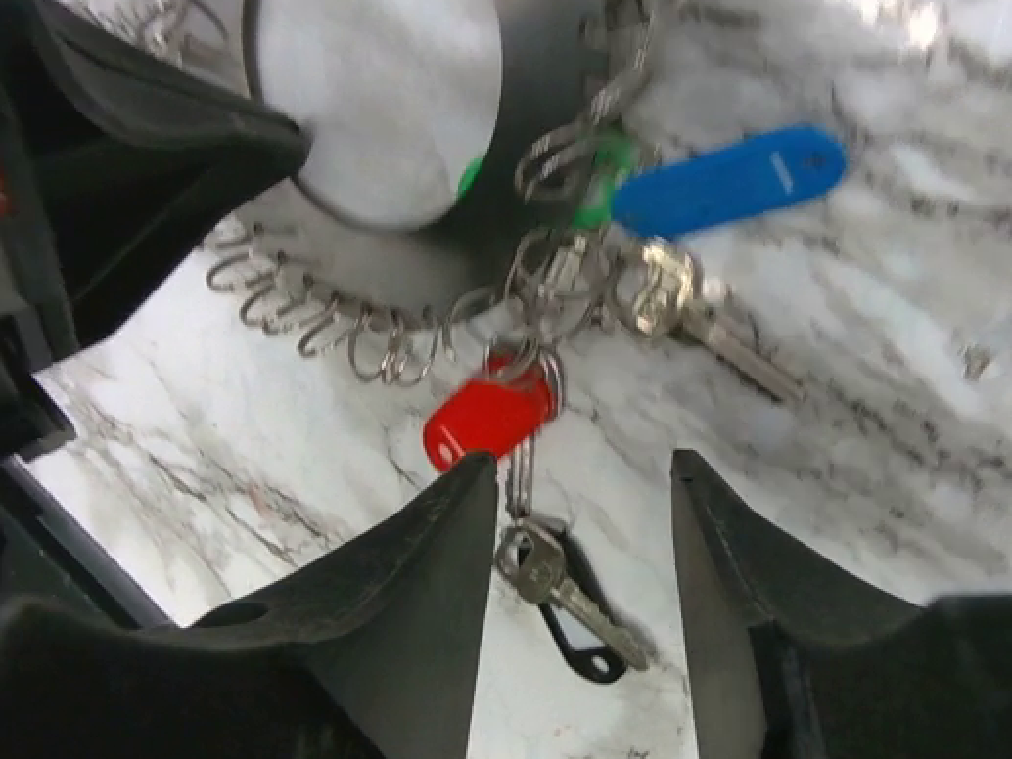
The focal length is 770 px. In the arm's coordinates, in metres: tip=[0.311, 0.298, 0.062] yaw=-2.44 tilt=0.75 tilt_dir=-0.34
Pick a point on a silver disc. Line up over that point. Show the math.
Silver disc: pixel (347, 44)
Where the gripper would land: (664, 406)
Offset right in the picture ≈ -0.087 m
Offset up in the picture ≈ 0.089 m
Picture right, in the arm's axes = (cos(yaw), sin(yaw)) = (cos(-2.44), sin(-2.44)) = (-0.764, -0.645)
Picture up, in the arm's axes = (-sin(yaw), cos(yaw)) = (0.645, -0.764)
Move = offset right × picture right + offset up × picture up = -0.087 × (-0.764, -0.645) + 0.089 × (0.645, -0.764) = (0.124, -0.012) m
Goal = tip + move = (0.311, 0.298) + (0.124, -0.012) = (0.435, 0.286) m
Length of the move = √(0.124² + (-0.012)²) = 0.125 m
Lined up to begin with (within 0.02 m)? 0.125 ≥ 0.02, so no
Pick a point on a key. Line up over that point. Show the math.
Key: pixel (670, 304)
Where the gripper would land: (664, 406)
Offset right in the picture ≈ 0.002 m
Offset up in the picture ≈ 0.026 m
Picture right, in the arm's axes = (cos(yaw), sin(yaw)) = (cos(-2.44), sin(-2.44)) = (-0.764, -0.645)
Picture up, in the arm's axes = (-sin(yaw), cos(yaw)) = (0.645, -0.764)
Move = offset right × picture right + offset up × picture up = 0.002 × (-0.764, -0.645) + 0.026 × (0.645, -0.764) = (0.015, -0.021) m
Goal = tip + move = (0.311, 0.298) + (0.015, -0.021) = (0.326, 0.277) m
Length of the move = √(0.015² + (-0.021)²) = 0.026 m
Lined up to begin with (within 0.02 m)? 0.026 ≥ 0.02, so no
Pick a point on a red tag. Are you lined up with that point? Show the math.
Red tag: pixel (486, 415)
Where the gripper would land: (664, 406)
Offset right in the picture ≈ -0.047 m
Offset up in the picture ≈ -0.006 m
Picture right, in the arm's axes = (cos(yaw), sin(yaw)) = (cos(-2.44), sin(-2.44)) = (-0.764, -0.645)
Picture up, in the arm's axes = (-sin(yaw), cos(yaw)) = (0.645, -0.764)
Move = offset right × picture right + offset up × picture up = -0.047 × (-0.764, -0.645) + (-0.006) × (0.645, -0.764) = (0.032, 0.035) m
Goal = tip + move = (0.311, 0.298) + (0.032, 0.035) = (0.343, 0.333) m
Length of the move = √(0.032² + 0.035²) = 0.047 m
Lined up (within 0.02 m)? 0.047 ≥ 0.02, so no
